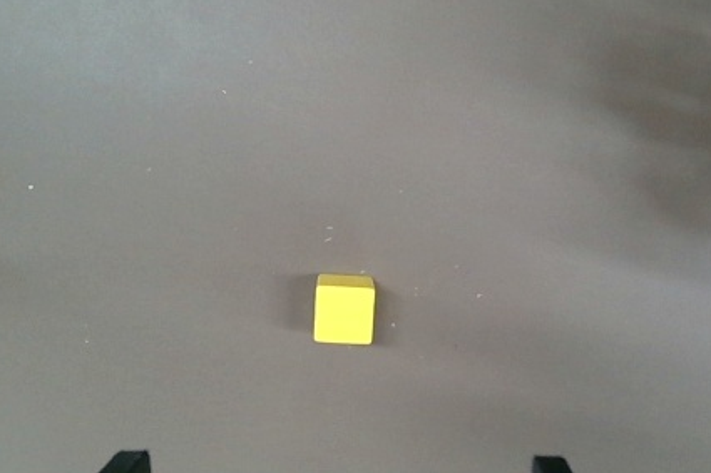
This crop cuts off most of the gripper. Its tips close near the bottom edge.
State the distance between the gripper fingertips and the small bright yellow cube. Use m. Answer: ~0.384 meters.
